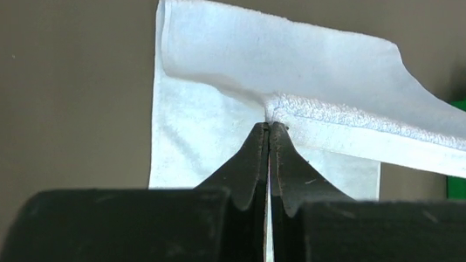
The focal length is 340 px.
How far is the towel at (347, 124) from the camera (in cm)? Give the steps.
Real size ~ 21.7 cm
Edges: (346, 186), (350, 34)
Size in pixels = sqrt((350 - 346)**2 + (186 - 34)**2) = 152 px
Distance = focal length * real size / size in pixels = 340 * 21.7 / 152 = 48.5 cm
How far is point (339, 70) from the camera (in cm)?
48.1
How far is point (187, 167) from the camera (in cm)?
37.8
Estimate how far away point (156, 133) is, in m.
0.367
